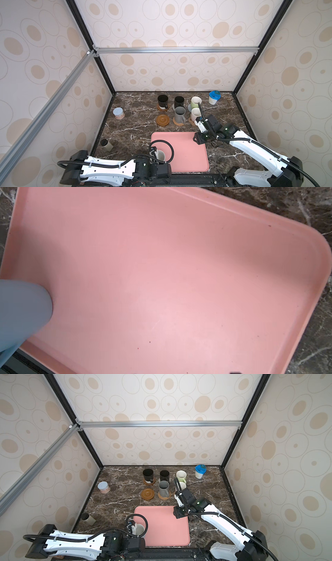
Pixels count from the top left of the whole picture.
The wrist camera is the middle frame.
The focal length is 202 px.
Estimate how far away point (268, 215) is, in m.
0.193
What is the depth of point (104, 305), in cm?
25.8
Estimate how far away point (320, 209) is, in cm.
19.5
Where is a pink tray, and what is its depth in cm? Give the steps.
Position in the image: (162, 278)
Endpoints: (3, 255), (292, 356)
Size in pixels = √((292 - 3)² + (356 - 255)²) = 306 px
Physical size ≈ 38.5 cm
Depth = focal length · physical size / size in pixels = 202 · 38.5 / 306 = 25.4 cm
